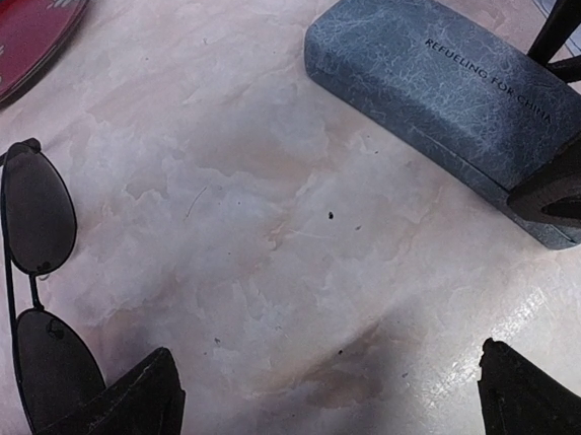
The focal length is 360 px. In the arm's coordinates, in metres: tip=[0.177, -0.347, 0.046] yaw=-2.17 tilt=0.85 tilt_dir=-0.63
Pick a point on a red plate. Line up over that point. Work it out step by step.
Red plate: at (42, 11)
Where the gripper would land: (326, 359)
Offset right in the image ≈ -0.226 m
Offset up in the image ≈ 0.226 m
Image right, in the arm's axes = (cos(yaw), sin(yaw)) = (cos(-2.17), sin(-2.17)) = (-0.564, -0.826)
Image up, in the arm's axes = (-sin(yaw), cos(yaw)) = (0.826, -0.564)
Move = offset right × image right + offset up × image up = -0.226 × (-0.564, -0.826) + 0.226 × (0.826, -0.564) = (0.314, 0.059) m
New position = tip + move = (0.177, -0.347) + (0.314, 0.059) = (0.491, -0.288) m
Length of the move = √(0.314² + 0.059²) = 0.319 m
Already lined up (within 0.02 m)? 0.319 ≥ 0.02, so no
